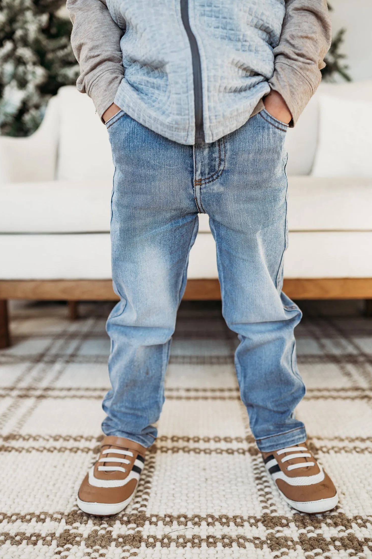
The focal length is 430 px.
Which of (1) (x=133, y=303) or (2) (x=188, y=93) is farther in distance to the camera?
(1) (x=133, y=303)

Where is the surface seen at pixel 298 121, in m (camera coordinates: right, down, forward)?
(0.37, -0.52, 1.42)

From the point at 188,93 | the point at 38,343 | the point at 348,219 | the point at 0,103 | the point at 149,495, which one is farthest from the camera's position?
the point at 0,103

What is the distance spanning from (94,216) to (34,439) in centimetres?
49

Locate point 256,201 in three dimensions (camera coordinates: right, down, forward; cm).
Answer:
(9, -10, 56)

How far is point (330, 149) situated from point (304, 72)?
86cm

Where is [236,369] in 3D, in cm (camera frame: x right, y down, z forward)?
(8, 14, 68)

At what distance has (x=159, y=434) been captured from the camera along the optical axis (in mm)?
771

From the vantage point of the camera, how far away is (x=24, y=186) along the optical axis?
1.05m

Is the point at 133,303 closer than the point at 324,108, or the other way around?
the point at 133,303

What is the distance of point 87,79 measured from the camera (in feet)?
1.80

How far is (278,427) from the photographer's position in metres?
0.65

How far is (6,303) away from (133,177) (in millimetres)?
770

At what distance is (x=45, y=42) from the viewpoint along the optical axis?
184cm

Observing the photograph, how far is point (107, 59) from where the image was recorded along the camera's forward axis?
540 millimetres

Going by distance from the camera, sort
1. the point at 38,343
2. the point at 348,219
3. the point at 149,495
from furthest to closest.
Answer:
the point at 38,343
the point at 348,219
the point at 149,495

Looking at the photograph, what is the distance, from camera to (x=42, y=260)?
1028 millimetres

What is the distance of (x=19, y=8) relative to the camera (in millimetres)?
1795

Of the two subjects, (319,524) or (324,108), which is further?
(324,108)

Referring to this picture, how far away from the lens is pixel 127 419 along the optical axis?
66cm

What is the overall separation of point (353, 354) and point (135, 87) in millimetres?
874

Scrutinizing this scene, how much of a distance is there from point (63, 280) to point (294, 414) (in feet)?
1.97

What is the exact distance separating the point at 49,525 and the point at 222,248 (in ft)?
1.40
